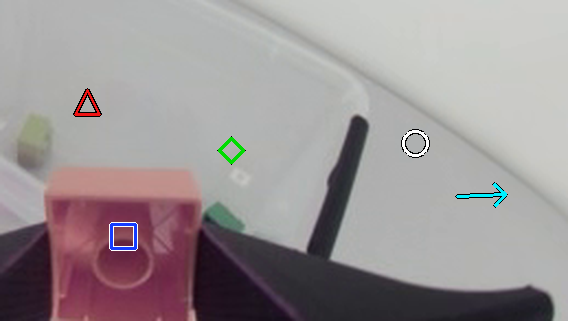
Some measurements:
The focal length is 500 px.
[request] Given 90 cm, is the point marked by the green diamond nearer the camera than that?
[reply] Yes.
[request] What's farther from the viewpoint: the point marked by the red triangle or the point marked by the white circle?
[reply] The point marked by the white circle.
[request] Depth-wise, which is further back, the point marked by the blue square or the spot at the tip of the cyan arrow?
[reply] The spot at the tip of the cyan arrow.
